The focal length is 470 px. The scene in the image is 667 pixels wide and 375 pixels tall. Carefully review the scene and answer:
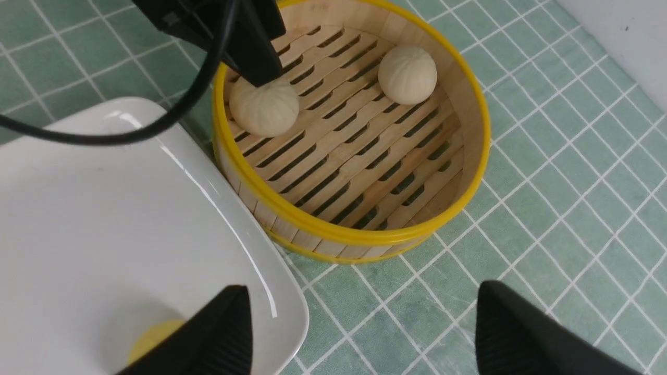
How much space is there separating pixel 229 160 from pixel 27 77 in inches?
7.43

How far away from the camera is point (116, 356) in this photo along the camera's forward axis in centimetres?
31.4

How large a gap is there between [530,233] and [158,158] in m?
0.34

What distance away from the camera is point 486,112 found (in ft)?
1.32

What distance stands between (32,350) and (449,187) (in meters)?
0.32

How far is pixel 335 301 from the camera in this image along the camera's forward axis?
0.37m

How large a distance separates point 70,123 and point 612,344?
0.48m

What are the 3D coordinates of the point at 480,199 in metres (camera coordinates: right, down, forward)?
(0.129, 0.003, 0.447)

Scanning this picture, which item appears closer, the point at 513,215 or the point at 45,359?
the point at 45,359

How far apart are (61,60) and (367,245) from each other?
0.29 metres

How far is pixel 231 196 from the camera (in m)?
0.36

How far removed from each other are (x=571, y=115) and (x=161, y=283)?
448mm

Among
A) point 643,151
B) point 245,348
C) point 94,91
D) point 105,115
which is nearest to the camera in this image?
point 245,348

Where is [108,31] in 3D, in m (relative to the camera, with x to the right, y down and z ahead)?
(-0.204, -0.143, 0.412)

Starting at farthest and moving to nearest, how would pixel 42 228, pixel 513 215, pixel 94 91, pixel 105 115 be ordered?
1. pixel 513 215
2. pixel 94 91
3. pixel 105 115
4. pixel 42 228

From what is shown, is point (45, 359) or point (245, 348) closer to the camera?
point (245, 348)

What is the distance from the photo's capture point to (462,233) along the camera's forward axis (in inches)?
16.83

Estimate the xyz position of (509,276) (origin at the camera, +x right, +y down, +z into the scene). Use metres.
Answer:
(0.148, 0.072, 0.422)

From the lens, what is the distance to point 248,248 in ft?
1.17

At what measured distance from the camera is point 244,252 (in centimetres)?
35.5

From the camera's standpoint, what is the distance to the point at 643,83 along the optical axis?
56.7 cm

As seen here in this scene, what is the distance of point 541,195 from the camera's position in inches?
18.40

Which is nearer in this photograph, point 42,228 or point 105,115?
point 42,228
